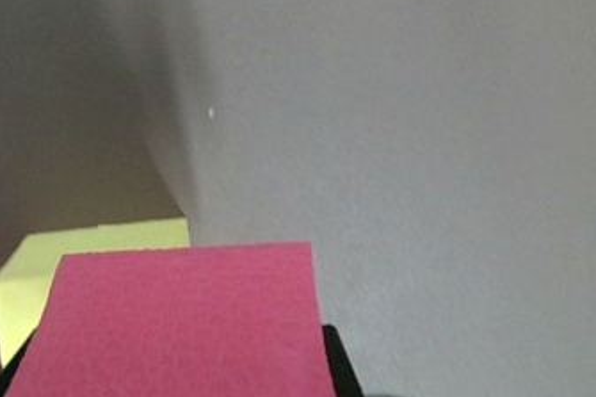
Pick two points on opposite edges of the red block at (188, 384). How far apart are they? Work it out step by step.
Real size ≈ 5.7 cm
Opposite edges: (13, 384), (330, 384)
Size in pixels = 330 - 13 = 317 px
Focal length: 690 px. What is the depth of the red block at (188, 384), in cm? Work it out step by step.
Distance = focal length · real size / size in pixels = 690 · 5.7 / 317 = 12.4 cm
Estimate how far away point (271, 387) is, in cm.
12.0
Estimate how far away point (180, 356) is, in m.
0.13
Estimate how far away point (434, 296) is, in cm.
29.0
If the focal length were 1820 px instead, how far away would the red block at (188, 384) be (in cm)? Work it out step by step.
Distance = focal length · real size / size in pixels = 1820 · 5.7 / 317 = 32.7 cm
